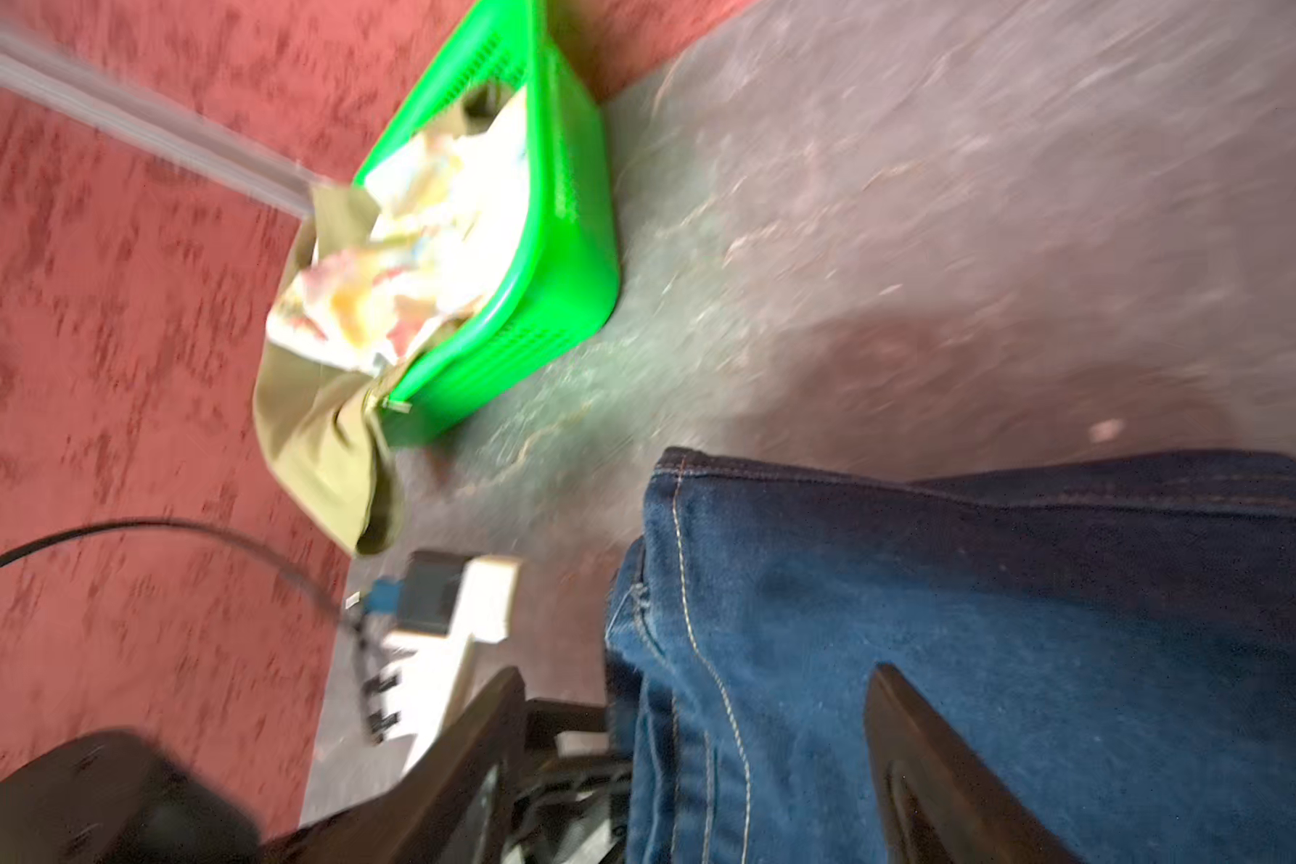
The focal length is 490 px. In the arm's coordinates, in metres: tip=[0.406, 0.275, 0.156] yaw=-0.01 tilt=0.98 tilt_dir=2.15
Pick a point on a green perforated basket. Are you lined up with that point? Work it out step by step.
Green perforated basket: pixel (573, 218)
Spot straight below the gripper: (905, 631)
Error right in the picture ≈ -0.144 m
Error up in the picture ≈ 0.215 m
Picture right, in the arm's axes = (cos(yaw), sin(yaw)) = (cos(-0.01), sin(-0.01)) = (1.000, -0.010)
Picture up, in the arm's axes = (-sin(yaw), cos(yaw)) = (0.010, 1.000)
Move = error right * picture right + error up * picture up = -0.144 * (1.000, -0.010) + 0.215 * (0.010, 1.000) = (-0.142, 0.216) m
Goal = tip + move = (0.406, 0.275) + (-0.142, 0.216) = (0.264, 0.491) m
Distance to move = sqrt((-0.142)^2 + 0.216^2) = 0.258 m
Lined up (within 0.02 m)? 0.258 >= 0.02, so no
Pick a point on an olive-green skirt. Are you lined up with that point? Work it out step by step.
Olive-green skirt: pixel (316, 438)
Spot straight below the gripper: (905, 631)
Error right in the picture ≈ -0.359 m
Error up in the picture ≈ 0.111 m
Picture right, in the arm's axes = (cos(yaw), sin(yaw)) = (cos(-0.01), sin(-0.01)) = (1.000, -0.010)
Picture up, in the arm's axes = (-sin(yaw), cos(yaw)) = (0.010, 1.000)
Move = error right * picture right + error up * picture up = -0.359 * (1.000, -0.010) + 0.111 * (0.010, 1.000) = (-0.358, 0.115) m
Goal = tip + move = (0.406, 0.275) + (-0.358, 0.115) = (0.048, 0.390) m
Distance to move = sqrt((-0.358)^2 + 0.115^2) = 0.376 m
Lined up (within 0.02 m)? 0.376 >= 0.02, so no
